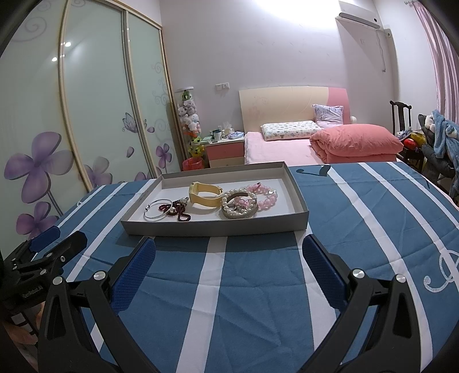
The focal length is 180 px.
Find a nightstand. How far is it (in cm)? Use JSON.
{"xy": [227, 152], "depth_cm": 205.3}
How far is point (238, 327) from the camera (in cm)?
14.0
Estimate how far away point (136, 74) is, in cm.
130.1
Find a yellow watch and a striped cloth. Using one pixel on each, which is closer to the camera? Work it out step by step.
Yellow watch: pixel (196, 187), depth ≈ 37.4 cm
Striped cloth: pixel (235, 303), depth ≈ 16.7 cm
Comparison: 16.7 < 37.4
Closer to the camera: striped cloth
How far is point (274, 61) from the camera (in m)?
1.776
